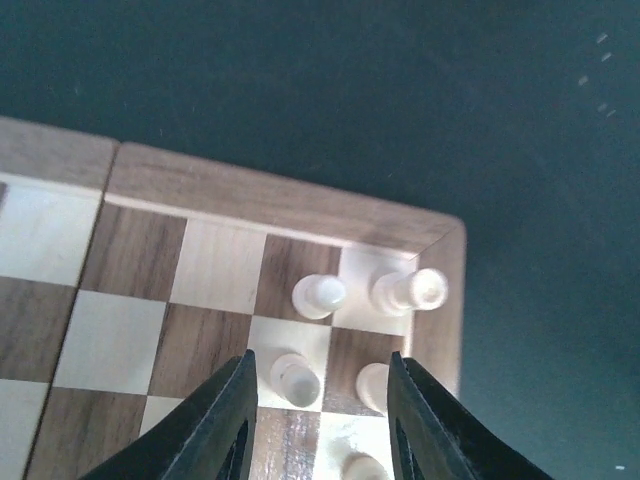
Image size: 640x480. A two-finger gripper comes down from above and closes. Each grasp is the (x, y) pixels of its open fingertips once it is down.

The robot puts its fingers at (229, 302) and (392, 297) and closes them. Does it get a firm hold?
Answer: No

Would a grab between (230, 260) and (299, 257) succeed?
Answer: No

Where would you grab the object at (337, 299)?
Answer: [[267, 299], [359, 293]]

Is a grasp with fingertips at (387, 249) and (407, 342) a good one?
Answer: Yes

